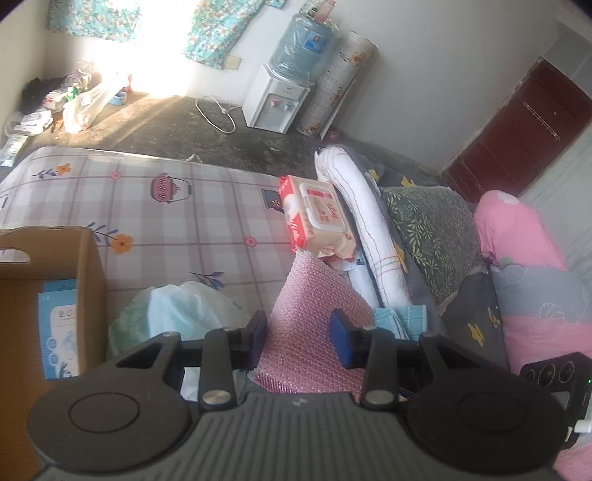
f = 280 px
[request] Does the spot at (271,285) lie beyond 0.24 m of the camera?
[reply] yes
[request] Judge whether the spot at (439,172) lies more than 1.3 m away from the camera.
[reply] yes
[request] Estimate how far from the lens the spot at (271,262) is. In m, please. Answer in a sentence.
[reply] The image puts the spot at (271,262) at a depth of 0.452 m.
